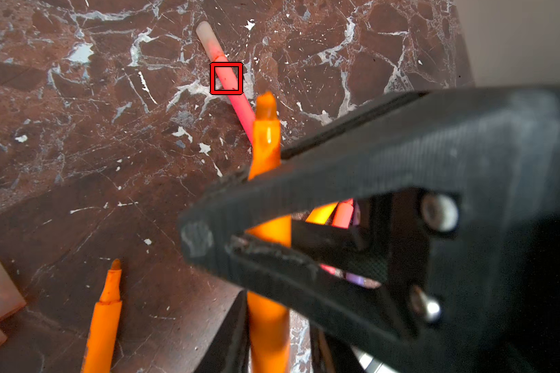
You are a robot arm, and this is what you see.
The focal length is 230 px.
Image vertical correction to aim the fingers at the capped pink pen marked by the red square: up
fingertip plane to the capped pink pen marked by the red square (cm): 16.9
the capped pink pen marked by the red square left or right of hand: left
